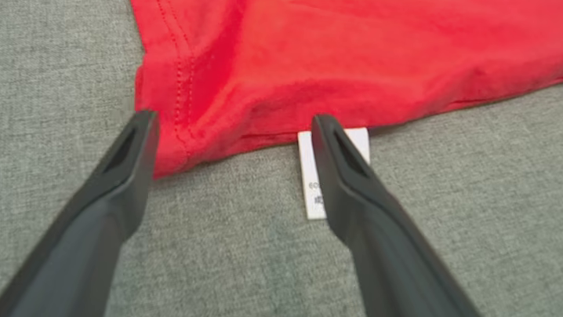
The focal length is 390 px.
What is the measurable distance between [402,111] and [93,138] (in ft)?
0.39

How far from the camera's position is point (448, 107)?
0.556 ft

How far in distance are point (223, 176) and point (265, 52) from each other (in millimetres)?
59

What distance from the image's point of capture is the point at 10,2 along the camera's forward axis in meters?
0.14

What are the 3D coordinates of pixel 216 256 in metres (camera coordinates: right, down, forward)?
(-0.021, 0.030, 0.122)

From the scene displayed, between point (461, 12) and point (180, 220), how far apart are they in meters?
0.17

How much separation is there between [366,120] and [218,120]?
6.0cm

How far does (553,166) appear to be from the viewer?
0.17 meters

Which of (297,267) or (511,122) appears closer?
(297,267)

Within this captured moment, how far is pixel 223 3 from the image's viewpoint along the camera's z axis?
16.3 centimetres

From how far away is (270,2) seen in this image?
0.17 meters

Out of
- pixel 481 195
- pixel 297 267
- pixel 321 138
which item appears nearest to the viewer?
pixel 321 138

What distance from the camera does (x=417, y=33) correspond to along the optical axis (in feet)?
0.60

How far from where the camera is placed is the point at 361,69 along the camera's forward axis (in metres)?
0.16

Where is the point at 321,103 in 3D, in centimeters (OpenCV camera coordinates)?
(1.5, -2.1, 15.0)

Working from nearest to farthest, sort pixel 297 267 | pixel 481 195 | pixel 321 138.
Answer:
pixel 321 138 → pixel 297 267 → pixel 481 195

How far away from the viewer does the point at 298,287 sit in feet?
0.41

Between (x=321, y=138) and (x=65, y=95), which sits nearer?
(x=321, y=138)

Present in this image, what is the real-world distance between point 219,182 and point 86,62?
0.234ft

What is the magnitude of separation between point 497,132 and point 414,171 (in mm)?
46

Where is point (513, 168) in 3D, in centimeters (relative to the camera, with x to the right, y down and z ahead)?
(9.1, 0.3, 16.6)

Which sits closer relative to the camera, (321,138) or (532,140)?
(321,138)

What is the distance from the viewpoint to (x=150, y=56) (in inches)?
5.36
